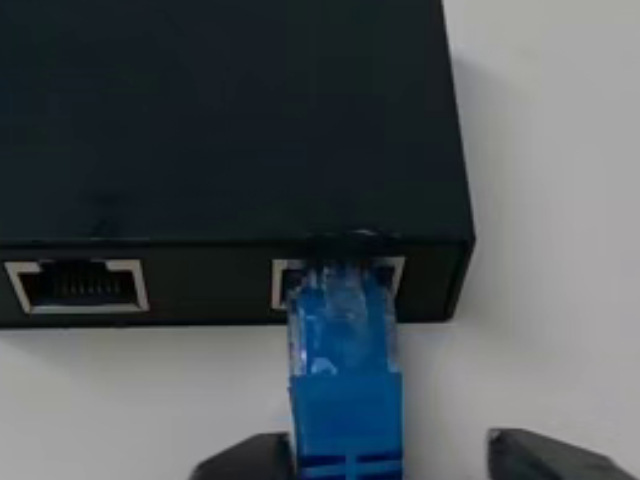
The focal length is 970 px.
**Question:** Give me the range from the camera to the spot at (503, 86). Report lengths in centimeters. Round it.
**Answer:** 14 centimeters

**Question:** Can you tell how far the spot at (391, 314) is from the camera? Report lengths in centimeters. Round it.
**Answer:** 10 centimeters

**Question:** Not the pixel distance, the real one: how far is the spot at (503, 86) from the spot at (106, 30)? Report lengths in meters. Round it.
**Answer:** 0.05 meters

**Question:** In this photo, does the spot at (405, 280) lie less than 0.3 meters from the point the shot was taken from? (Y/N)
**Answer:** Y

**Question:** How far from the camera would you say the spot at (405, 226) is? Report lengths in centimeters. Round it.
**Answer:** 10 centimeters

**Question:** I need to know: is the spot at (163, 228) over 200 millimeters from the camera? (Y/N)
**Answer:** N

